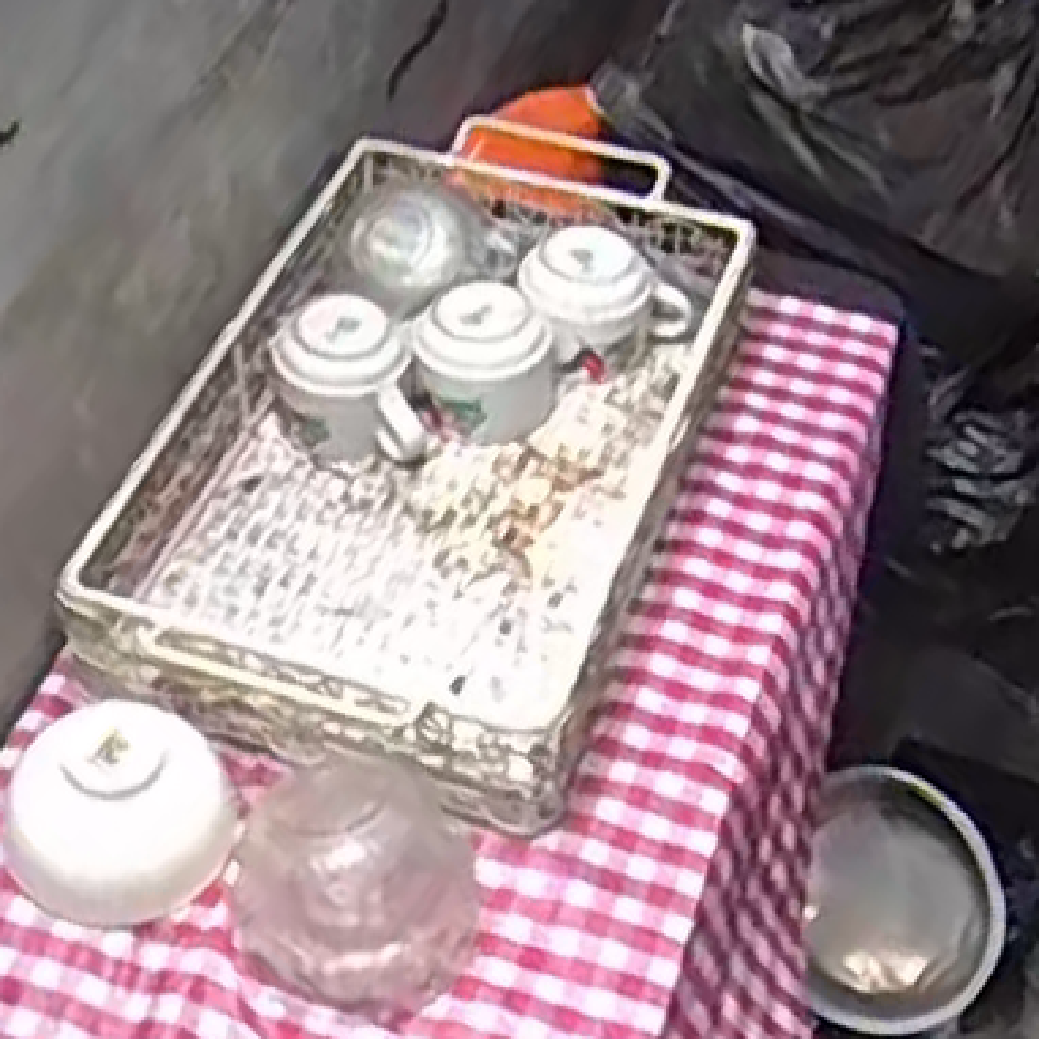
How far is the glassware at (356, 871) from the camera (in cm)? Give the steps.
Endpoints: (356, 754), (356, 1013)
True span: about 11.6 cm
Span in pixels = 1013 - 754 = 259 px
Focal length: about 1720 px
Depth = focal length * true span / span in pixels = 1720 * 11.6 / 259 = 77.0 cm
